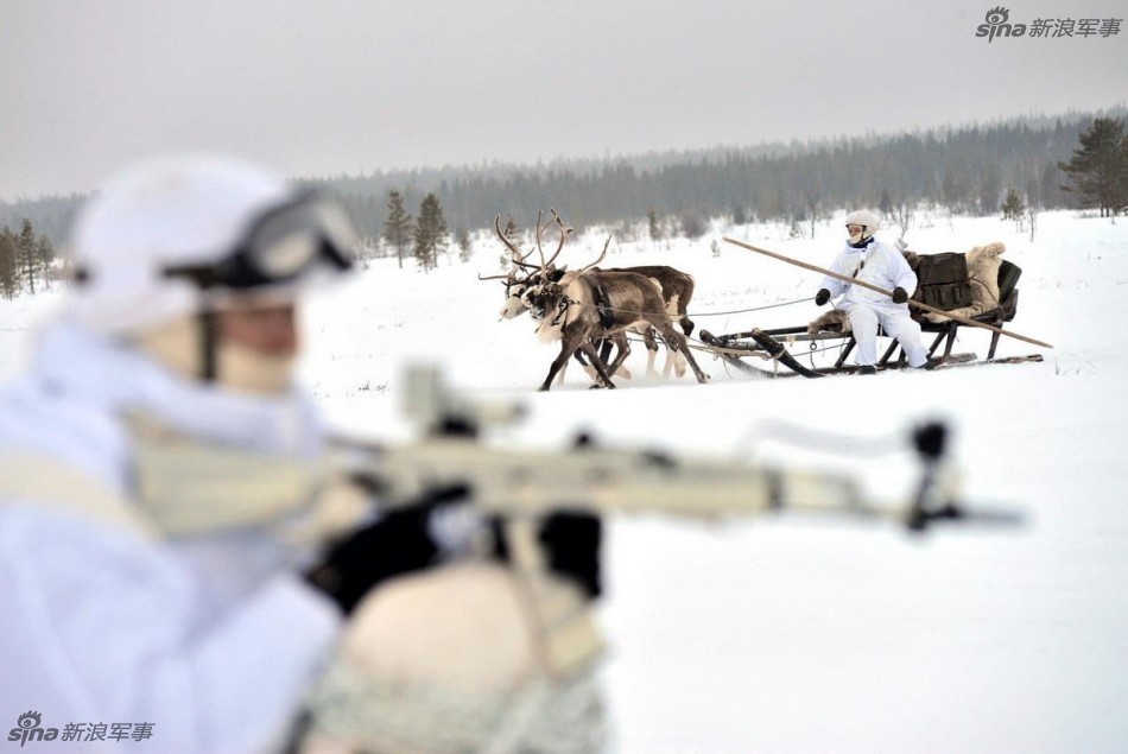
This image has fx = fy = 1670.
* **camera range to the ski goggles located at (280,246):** 1.7 m.
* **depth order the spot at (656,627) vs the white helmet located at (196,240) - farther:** The spot at (656,627).
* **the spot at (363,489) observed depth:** 1.7 m.
